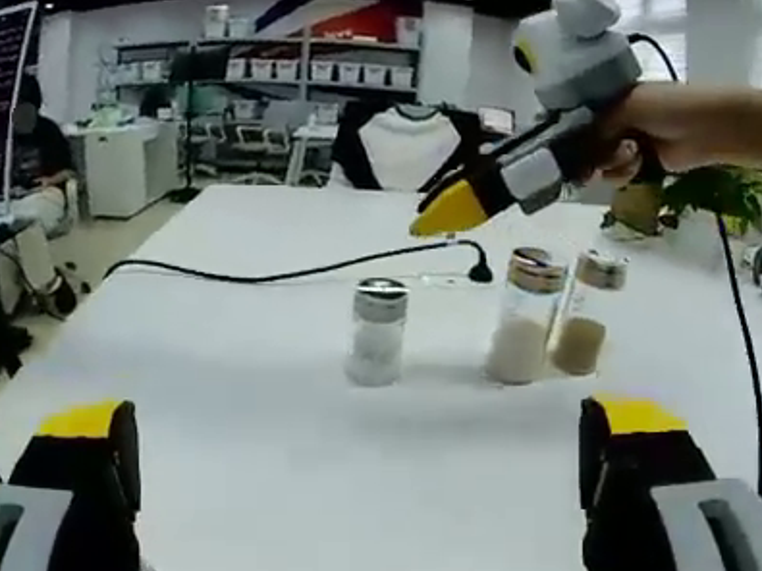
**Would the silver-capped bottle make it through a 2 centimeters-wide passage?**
no

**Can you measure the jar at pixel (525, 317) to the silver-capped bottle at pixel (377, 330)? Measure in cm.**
13.2

